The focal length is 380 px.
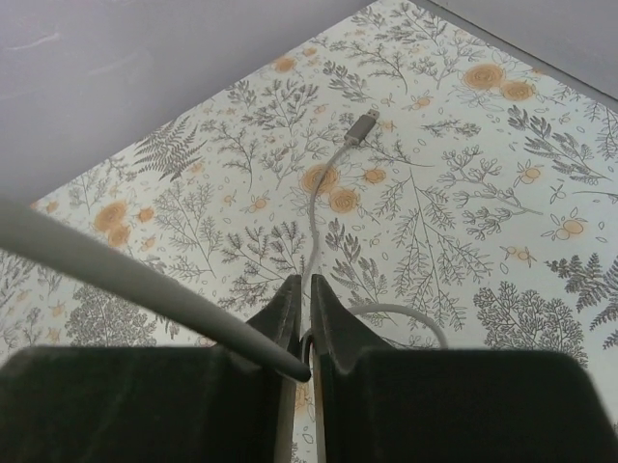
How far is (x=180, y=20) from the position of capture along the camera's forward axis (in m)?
0.484

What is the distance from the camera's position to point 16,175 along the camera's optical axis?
53.3cm

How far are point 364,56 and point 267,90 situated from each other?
0.130m

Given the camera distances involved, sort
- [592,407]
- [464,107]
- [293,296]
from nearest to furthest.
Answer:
[592,407] → [293,296] → [464,107]

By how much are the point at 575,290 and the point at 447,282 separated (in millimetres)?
84

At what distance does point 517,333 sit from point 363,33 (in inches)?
16.58

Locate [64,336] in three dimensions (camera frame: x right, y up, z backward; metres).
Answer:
(-0.247, -0.101, -0.378)

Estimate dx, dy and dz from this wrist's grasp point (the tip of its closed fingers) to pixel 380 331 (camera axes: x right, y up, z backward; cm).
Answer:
(5.5, -5.3, -13.5)

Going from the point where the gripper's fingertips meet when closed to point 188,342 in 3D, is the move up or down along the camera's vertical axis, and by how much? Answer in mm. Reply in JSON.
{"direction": "down", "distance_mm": 75}

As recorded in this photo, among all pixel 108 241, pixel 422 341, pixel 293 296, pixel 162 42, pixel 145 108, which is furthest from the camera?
pixel 145 108

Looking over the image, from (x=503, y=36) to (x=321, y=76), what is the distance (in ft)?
0.708

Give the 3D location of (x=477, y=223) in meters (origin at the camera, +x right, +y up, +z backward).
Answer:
(0.137, 0.010, -0.307)

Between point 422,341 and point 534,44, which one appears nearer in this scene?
point 422,341

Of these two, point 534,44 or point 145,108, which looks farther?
point 145,108

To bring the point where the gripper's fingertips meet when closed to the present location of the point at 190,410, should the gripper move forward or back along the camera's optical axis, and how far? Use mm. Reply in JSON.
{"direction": "back", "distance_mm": 117}

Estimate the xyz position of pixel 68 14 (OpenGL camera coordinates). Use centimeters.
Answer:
(-28.0, 25.7, -43.6)

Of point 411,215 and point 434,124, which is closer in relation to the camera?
point 411,215

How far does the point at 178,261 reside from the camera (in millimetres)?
384

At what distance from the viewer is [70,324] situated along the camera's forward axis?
0.384 metres

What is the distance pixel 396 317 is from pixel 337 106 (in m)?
0.261

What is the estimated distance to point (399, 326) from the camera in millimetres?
282

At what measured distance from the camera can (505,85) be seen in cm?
37.6

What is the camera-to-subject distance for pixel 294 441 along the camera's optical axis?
262 millimetres

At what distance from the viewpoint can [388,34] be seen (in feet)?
1.584

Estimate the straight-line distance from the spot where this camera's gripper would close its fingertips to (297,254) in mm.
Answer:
196

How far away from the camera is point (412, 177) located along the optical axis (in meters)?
0.351

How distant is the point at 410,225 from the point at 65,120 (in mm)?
479
